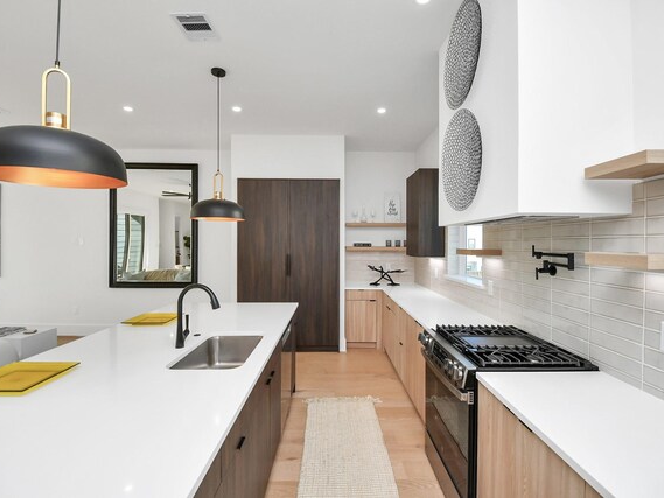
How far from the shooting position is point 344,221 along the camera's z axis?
4595mm

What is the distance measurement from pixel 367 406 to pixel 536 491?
193 cm

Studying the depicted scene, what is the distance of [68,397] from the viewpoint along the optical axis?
122 cm

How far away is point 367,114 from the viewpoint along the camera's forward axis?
3.68 m

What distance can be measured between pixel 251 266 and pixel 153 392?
3170mm

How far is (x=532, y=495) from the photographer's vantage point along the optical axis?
113cm

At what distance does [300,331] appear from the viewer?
14.5 feet

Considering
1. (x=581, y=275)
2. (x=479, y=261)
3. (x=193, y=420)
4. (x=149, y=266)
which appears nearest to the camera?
(x=193, y=420)

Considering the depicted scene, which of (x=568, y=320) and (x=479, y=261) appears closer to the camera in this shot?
(x=568, y=320)

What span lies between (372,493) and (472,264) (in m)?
2.21

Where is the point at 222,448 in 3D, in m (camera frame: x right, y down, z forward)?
(-0.35, 0.64, 1.05)

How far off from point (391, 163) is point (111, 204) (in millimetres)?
4379

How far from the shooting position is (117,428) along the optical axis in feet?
3.28

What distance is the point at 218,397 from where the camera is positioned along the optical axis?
121cm

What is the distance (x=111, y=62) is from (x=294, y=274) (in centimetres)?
283

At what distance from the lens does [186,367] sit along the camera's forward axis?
184 cm

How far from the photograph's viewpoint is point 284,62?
2.64 metres

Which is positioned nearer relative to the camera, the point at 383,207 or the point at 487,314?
the point at 487,314

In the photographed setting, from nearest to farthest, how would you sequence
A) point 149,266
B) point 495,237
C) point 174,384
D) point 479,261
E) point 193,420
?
1. point 193,420
2. point 174,384
3. point 495,237
4. point 479,261
5. point 149,266

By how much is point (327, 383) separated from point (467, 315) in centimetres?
164

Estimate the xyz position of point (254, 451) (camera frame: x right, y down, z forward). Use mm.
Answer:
(-357, 942, 1527)

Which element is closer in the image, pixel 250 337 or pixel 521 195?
pixel 521 195

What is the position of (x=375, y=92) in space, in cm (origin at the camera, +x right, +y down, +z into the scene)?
(42, -151, 315)
